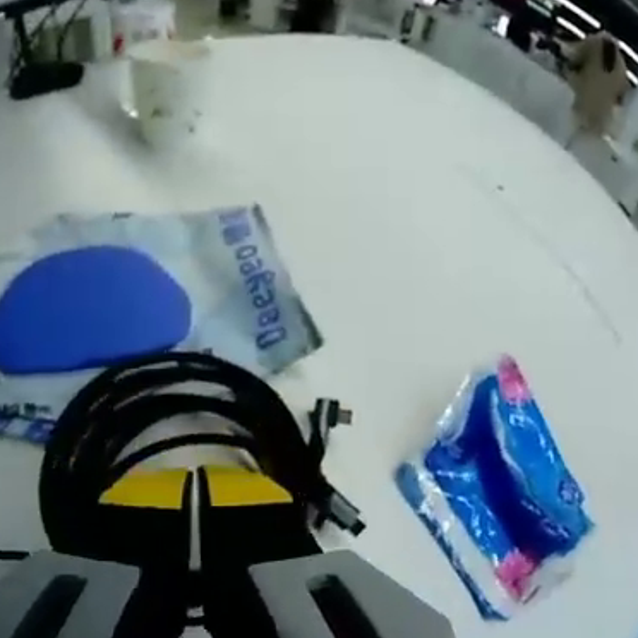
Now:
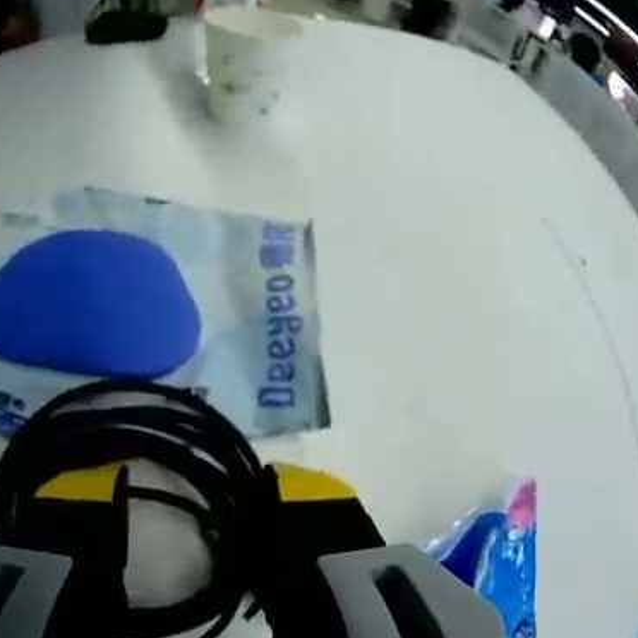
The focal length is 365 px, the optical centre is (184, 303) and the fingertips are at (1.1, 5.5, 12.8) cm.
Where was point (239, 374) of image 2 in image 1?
[235, 333]
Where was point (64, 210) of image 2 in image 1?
[41, 237]
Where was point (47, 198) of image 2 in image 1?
[21, 233]
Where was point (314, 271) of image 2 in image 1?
[272, 237]
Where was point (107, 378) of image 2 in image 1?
[120, 362]
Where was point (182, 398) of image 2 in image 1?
[194, 358]
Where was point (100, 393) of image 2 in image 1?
[120, 375]
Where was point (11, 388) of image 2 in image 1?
[34, 398]
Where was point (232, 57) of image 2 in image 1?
[158, 85]
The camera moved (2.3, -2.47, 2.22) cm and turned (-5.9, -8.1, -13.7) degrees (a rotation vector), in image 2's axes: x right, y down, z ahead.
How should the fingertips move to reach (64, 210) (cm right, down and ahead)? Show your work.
Same point in image 1: (41, 237)
Lens distortion: small
With the camera's turn undone = (41, 237) rotated by (5.9, 8.1, 13.7) degrees = (118, 175)
Shift in x = 118 - 64 = 54 px
Pixels from centre = 118 - 184 = -66 px
Depth = (focal length * move right - pixels from centre * move ahead) / shift = (365 * 2.3 - (-66) * 2.22) / 54 = (839.5 - (-146.52)) / 54 = 986.02 / 54 = 18.3 cm
Right of the camera ≈ -6.4 cm
Down from the camera ≈ -5.0 cm
From the fingertips = (right, down, depth) - fingertips = (-6.4, -5.0, 18.3) - (1.1, 5.5, 12.8) = (-7.5, -10.5, 5.5) cm
Between the fingers? no
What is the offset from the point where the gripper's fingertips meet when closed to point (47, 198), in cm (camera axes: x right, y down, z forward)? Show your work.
Same point in image 1: (21, 233)
Lens distortion: large, but it has little effect on this depth
With the camera's turn undone = (21, 233) rotated by (5.9, 8.1, 13.7) degrees = (100, 167)
Shift in x = 100 - 47 = 53 px
Pixels from centre = 100 - 184 = -84 px
Depth = (focal length * move right - pixels from centre * move ahead) / shift = (365 * 2.3 - (-84) * 2.22) / 53 = (839.5 - (-186.48)) / 53 = 1025.98 / 53 = 19.4 cm
Right of the camera ≈ -8.0 cm
Down from the camera ≈ -6.2 cm
From the fingertips = (right, down, depth) - fingertips = (-8.0, -6.2, 19.4) - (1.1, 5.5, 12.8) = (-9.1, -11.7, 6.6) cm
Between the fingers? no
